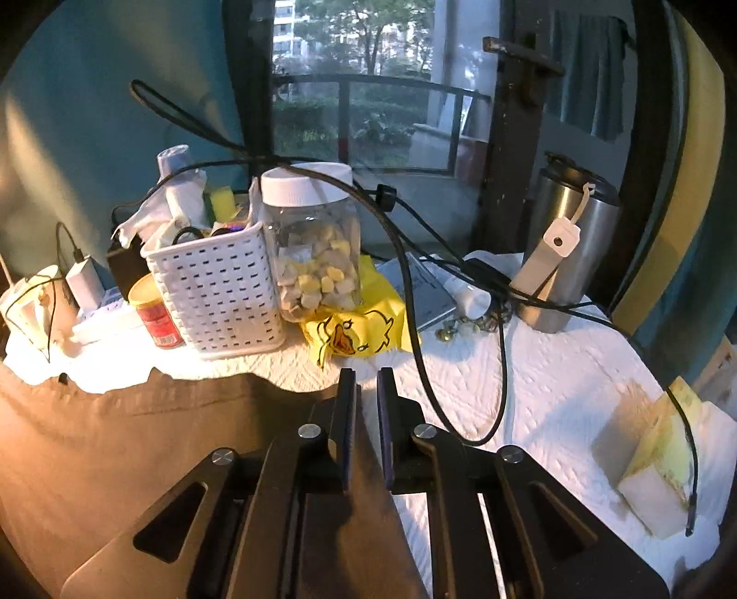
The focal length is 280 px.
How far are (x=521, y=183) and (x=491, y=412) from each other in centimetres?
30.9

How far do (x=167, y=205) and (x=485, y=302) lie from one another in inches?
11.90

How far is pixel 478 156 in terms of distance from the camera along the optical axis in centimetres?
33.5

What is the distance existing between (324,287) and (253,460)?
0.492 feet

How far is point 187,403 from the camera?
0.16 m

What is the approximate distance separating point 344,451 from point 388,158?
0.33 metres

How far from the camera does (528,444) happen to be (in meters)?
0.16

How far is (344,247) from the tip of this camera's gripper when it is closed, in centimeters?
10.3

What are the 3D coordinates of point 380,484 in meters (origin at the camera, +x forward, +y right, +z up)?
(0.149, 0.010, -0.113)

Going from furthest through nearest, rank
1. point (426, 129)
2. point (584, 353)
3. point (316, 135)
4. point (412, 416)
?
point (426, 129) > point (316, 135) > point (584, 353) > point (412, 416)

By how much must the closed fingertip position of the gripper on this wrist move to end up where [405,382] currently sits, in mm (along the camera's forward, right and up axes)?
(86, 30, -27)

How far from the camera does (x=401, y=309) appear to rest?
22.0 cm

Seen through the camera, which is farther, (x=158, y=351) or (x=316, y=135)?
(x=316, y=135)

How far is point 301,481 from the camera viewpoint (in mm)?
61

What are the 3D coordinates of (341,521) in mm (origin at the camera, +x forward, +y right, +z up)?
(129, -14, -130)

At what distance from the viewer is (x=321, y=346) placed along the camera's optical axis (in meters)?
0.20

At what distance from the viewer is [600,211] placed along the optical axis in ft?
0.53

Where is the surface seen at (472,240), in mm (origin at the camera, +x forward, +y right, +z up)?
(412, 167, 94)

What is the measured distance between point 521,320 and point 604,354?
0.364 ft

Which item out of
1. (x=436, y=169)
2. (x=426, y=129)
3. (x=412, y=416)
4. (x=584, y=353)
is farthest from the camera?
(x=436, y=169)

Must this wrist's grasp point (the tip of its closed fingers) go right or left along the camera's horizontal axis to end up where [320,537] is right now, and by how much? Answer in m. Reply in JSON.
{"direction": "left", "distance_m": 0.027}

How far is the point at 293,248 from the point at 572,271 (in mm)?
236

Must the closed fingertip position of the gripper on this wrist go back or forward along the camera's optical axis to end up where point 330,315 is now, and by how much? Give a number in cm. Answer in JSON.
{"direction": "forward", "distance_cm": 8.5}

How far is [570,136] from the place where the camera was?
0.95 metres

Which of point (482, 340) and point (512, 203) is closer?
point (482, 340)

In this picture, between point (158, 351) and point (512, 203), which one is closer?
point (158, 351)

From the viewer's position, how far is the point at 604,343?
0.770 ft
